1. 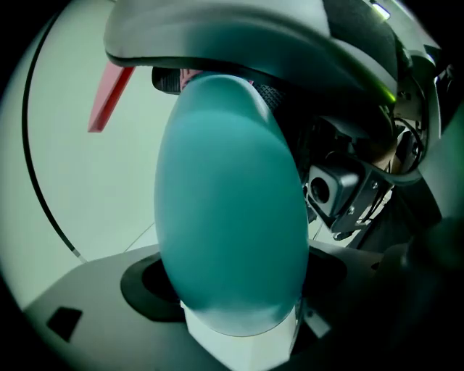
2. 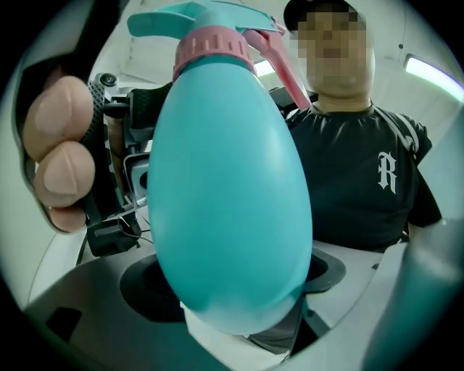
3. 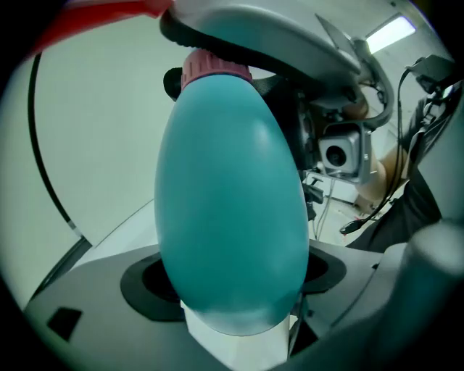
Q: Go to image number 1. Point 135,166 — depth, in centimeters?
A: 76.5 centimetres
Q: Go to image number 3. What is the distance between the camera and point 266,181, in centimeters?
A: 6.8 centimetres
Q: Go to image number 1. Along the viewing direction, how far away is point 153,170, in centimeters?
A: 96.1 centimetres
